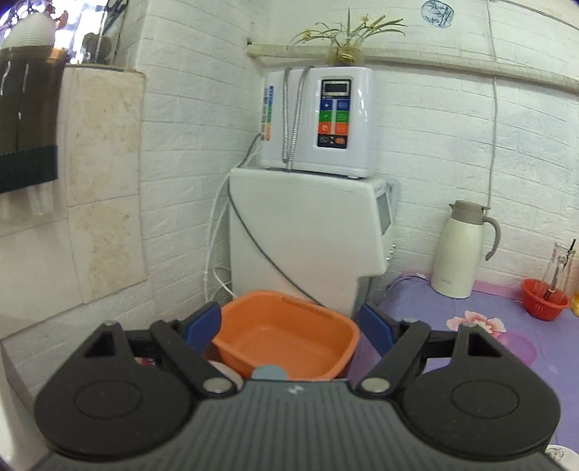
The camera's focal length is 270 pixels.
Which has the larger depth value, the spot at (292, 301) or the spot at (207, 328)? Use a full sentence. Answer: Of the spot at (292, 301) and the spot at (207, 328), the one sitting further away is the spot at (292, 301).
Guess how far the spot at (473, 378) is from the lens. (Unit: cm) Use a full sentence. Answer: From the lens, the spot at (473, 378) is about 5.4 centimeters away.
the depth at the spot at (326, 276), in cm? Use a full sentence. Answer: Seen from the camera, the spot at (326, 276) lies at a depth of 68.2 centimeters.
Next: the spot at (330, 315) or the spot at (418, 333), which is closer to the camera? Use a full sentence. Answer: Depth-wise, of the spot at (330, 315) and the spot at (418, 333), the nearer is the spot at (418, 333).
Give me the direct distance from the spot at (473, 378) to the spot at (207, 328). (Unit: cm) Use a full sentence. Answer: Taking depth into account, the spot at (473, 378) and the spot at (207, 328) are 10.9 centimeters apart.
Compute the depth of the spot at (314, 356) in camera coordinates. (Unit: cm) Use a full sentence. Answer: The distance between the camera and the spot at (314, 356) comes out to 65.5 centimeters.
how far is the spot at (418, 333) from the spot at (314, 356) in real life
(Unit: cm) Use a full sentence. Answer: The actual distance between the spot at (314, 356) and the spot at (418, 333) is close to 62.8 centimeters.
